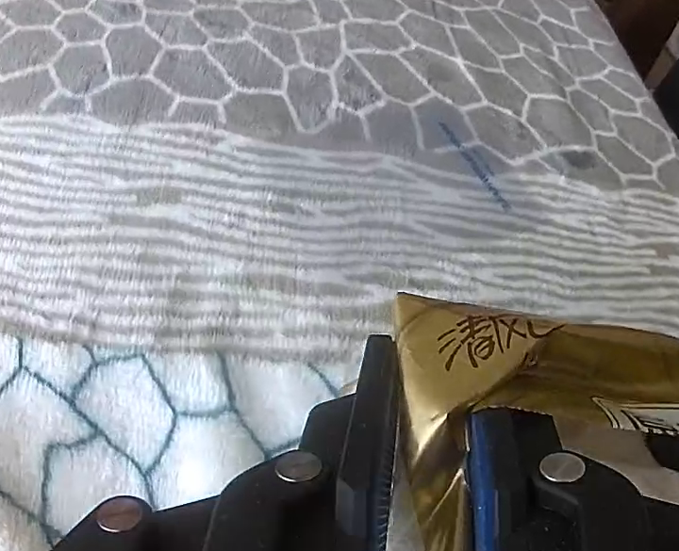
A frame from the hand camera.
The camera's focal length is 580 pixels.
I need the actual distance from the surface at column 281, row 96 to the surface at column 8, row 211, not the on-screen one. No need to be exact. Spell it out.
Twelve centimetres

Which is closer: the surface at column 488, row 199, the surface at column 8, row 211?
The surface at column 8, row 211

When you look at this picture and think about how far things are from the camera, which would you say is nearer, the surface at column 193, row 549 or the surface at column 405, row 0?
The surface at column 193, row 549

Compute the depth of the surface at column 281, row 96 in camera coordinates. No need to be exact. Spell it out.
Twenty-three centimetres

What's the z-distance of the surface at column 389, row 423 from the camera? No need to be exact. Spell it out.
Nine centimetres

